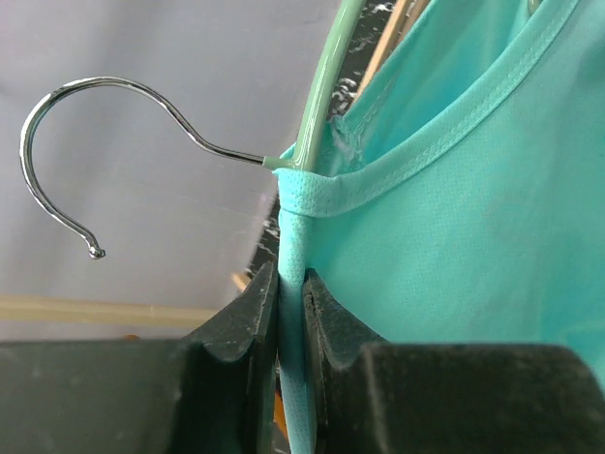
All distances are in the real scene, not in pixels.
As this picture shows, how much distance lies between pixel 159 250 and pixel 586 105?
21.00 inches

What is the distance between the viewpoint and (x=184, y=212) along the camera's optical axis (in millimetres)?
570

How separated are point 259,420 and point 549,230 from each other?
6.19 inches

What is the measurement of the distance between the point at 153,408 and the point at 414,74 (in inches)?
6.45

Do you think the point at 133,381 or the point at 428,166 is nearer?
the point at 133,381

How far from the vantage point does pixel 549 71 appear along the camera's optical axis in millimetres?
165

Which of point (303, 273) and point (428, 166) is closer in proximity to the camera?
point (303, 273)

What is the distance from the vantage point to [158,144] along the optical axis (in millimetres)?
520

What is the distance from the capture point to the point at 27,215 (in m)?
0.462

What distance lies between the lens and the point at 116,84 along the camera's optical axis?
471 millimetres

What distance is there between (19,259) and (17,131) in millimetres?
162

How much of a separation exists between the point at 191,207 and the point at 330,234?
1.527 feet

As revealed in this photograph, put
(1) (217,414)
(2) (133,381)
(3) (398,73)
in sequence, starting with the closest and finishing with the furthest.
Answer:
(2) (133,381) → (1) (217,414) → (3) (398,73)

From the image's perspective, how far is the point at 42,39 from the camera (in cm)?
41.7

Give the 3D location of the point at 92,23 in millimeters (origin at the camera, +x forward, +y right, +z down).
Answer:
(437, -247, -239)

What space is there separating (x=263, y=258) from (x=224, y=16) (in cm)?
35.3

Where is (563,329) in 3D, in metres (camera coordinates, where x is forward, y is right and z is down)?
(0.178, 0.123, 0.048)

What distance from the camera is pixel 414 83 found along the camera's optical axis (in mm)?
162

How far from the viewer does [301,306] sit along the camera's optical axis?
12.1cm

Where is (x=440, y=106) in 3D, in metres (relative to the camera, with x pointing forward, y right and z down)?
(0.165, 0.060, -0.052)

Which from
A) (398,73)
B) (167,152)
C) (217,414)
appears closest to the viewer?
(217,414)

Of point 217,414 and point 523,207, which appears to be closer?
point 217,414

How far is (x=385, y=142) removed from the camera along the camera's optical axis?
0.161 meters
